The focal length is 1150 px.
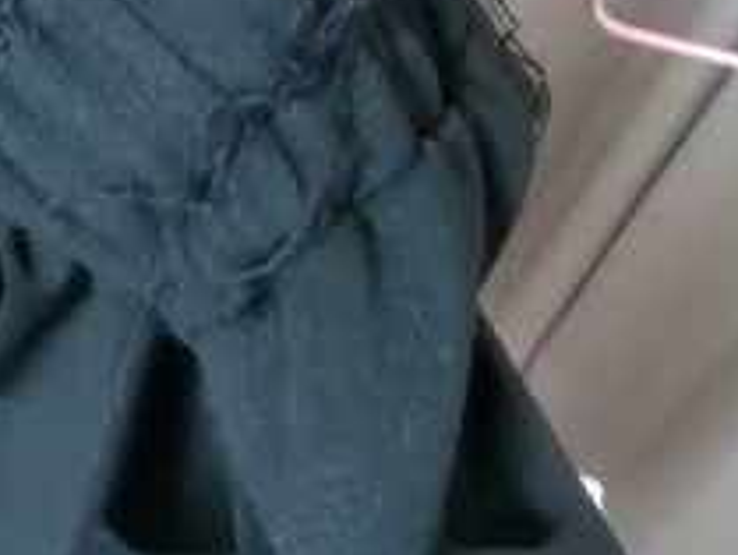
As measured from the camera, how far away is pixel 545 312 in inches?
50.99

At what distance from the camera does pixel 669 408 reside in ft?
3.987

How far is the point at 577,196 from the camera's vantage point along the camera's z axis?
117.0 cm

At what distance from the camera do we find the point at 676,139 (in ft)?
3.418

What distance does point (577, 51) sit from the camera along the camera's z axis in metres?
1.071
